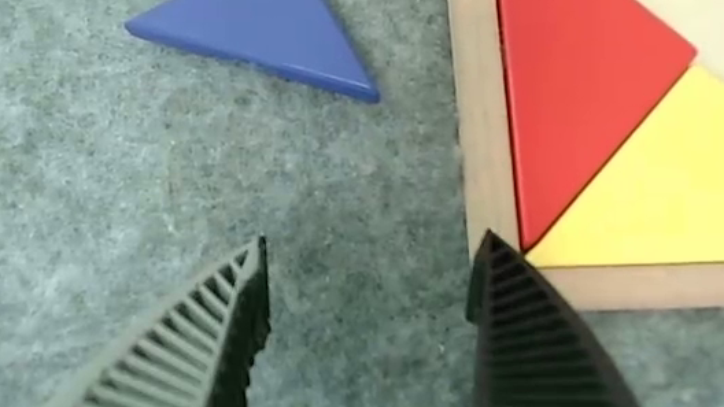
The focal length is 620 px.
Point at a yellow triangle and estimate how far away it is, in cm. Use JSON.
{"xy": [680, 188], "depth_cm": 12.8}
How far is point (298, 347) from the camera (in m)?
0.125
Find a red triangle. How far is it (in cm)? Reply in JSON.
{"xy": [571, 50], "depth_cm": 13.3}
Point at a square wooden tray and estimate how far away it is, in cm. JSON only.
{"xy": [464, 50], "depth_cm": 13.2}
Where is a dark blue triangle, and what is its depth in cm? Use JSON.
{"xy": [262, 23], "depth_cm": 12.8}
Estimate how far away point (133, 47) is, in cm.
13.2
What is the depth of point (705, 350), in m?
0.123
